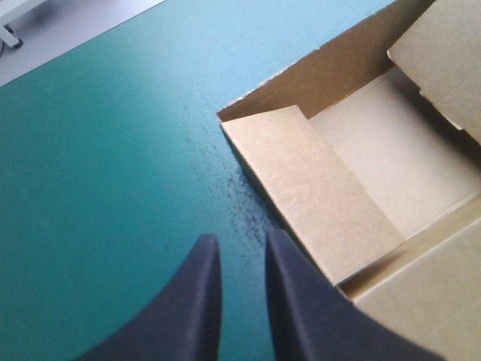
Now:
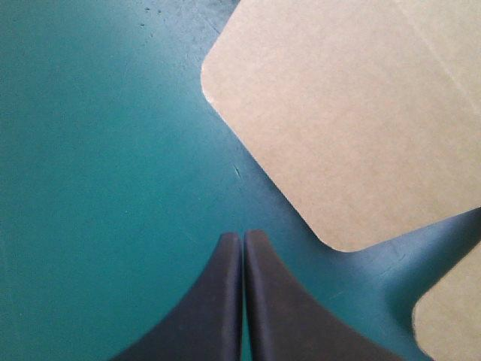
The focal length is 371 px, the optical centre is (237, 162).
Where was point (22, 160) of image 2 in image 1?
out of view
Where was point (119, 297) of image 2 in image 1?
out of view
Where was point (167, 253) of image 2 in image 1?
out of view
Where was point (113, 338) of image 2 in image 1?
out of view
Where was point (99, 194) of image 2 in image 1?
out of view
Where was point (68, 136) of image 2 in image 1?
out of view
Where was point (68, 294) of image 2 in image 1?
out of view
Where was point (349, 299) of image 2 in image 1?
out of view
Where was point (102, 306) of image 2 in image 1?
out of view
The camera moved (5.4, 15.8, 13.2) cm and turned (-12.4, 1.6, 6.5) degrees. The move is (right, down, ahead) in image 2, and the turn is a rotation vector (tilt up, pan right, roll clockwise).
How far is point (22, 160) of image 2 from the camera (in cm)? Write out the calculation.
Same point in image 1: out of view, so can't triangulate
Depth by eye ≈ 28.9 cm
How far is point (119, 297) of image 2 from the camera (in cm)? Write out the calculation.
Same point in image 1: out of view, so can't triangulate
Depth by eye ≈ 25.3 cm
